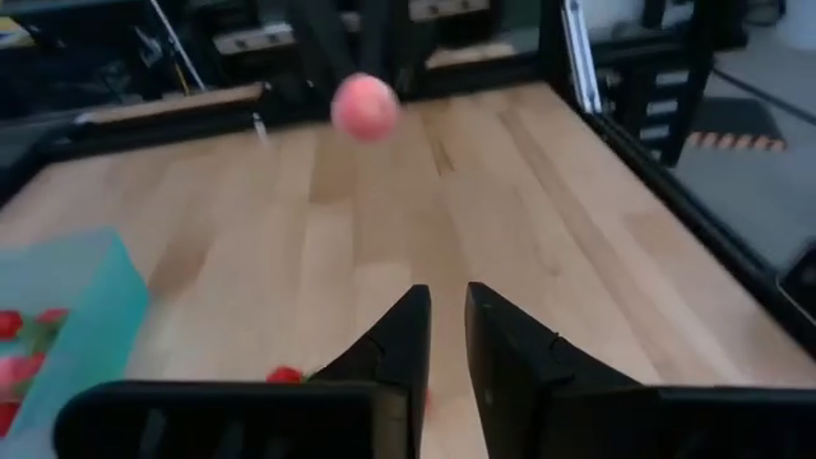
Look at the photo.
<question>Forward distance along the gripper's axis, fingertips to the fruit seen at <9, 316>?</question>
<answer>~20 centimetres</answer>
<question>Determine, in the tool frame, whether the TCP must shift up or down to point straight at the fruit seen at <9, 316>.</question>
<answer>down</answer>
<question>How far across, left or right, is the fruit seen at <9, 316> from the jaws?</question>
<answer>34 centimetres left</answer>
